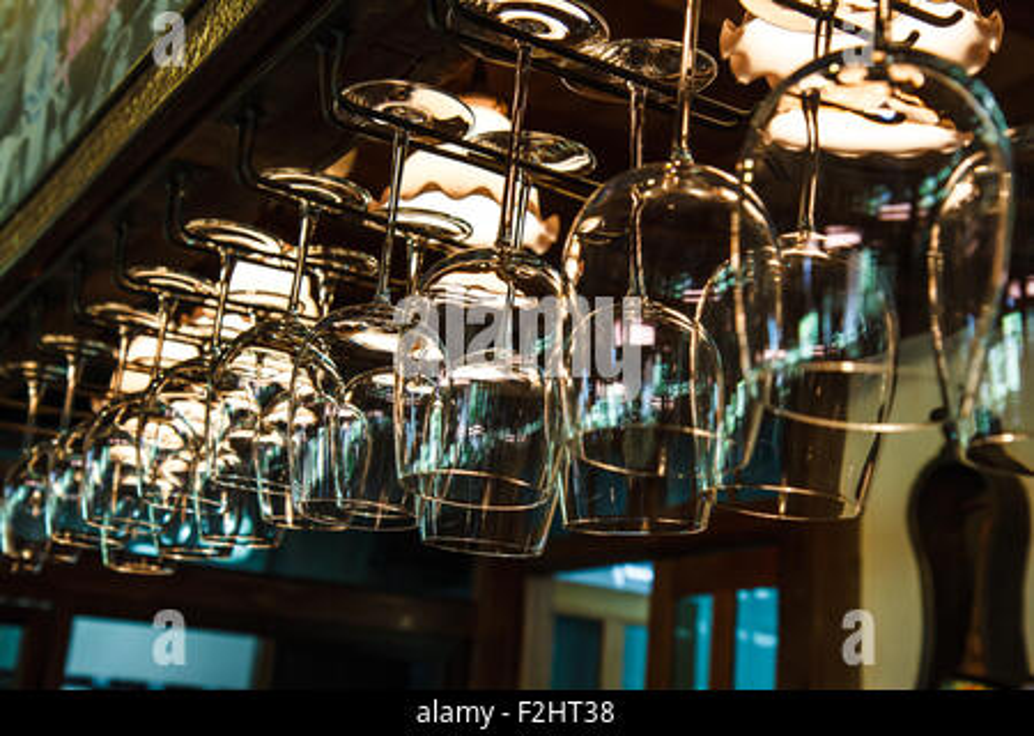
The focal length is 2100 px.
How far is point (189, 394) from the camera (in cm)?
118.7
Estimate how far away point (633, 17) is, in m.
1.334
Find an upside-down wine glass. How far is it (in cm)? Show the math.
Location: (368, 339)
Opposite edges: (336, 518), (410, 81)
Apparent span = sqrt((410 - 336)^2 + (518 - 81)^2) = 443 px
Actual span ≈ 19.4 cm
Distance = focal length * actual span / apparent span = 2100 * 19.4 / 443 = 92.0 cm
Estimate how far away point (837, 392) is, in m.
0.708
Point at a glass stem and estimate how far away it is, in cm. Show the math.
Location: (515, 148)
Opposite edges: (504, 249), (525, 44)
Apparent span = sqrt((525 - 504)^2 + (249 - 44)^2) = 206 px
Actual span ≈ 8.7 cm
Distance = focal length * actual span / apparent span = 2100 * 8.7 / 206 = 88.7 cm
